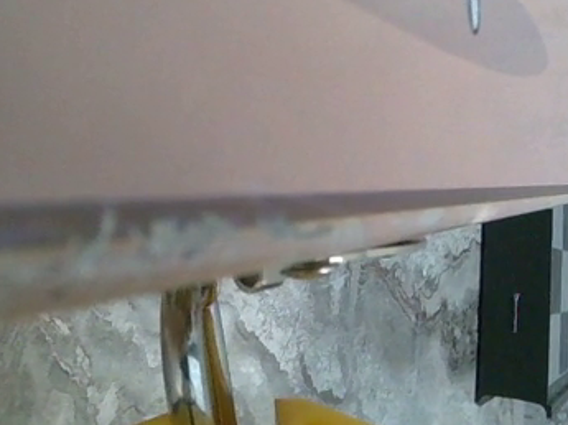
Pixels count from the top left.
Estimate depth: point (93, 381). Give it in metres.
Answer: 0.137 m
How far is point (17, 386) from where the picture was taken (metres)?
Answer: 0.120 m
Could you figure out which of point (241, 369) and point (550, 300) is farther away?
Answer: point (550, 300)
